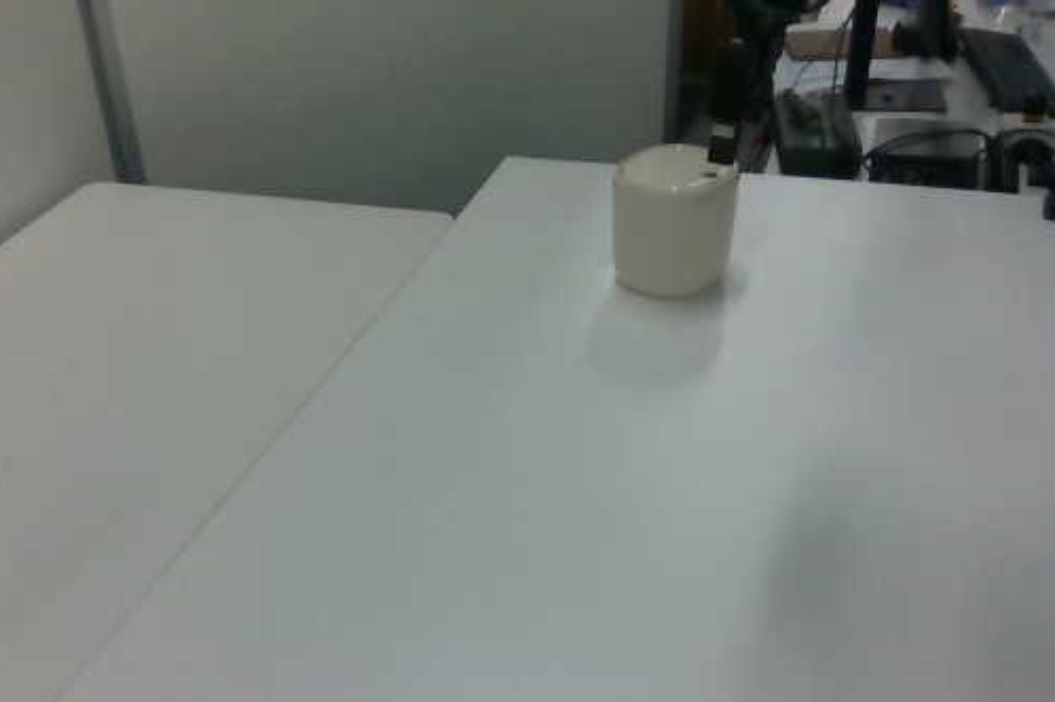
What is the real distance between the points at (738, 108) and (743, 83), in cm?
1.9
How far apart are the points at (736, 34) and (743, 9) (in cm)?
1.8
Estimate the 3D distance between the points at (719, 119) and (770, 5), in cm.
8.7
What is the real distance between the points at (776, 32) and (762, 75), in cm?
4.6
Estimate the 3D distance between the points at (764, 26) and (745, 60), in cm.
4.1
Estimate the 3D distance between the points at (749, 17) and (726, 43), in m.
0.031
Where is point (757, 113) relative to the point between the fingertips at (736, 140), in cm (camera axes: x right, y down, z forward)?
2.3, -3.0, 2.3
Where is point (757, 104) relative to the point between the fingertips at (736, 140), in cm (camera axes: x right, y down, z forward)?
2.2, -3.6, 1.9
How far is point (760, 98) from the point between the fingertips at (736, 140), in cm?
4.8
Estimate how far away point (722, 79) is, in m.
0.966
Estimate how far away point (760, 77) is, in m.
0.988
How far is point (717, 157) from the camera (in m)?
1.019
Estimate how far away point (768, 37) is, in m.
0.989
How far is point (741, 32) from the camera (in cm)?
97.3
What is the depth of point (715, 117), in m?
0.982
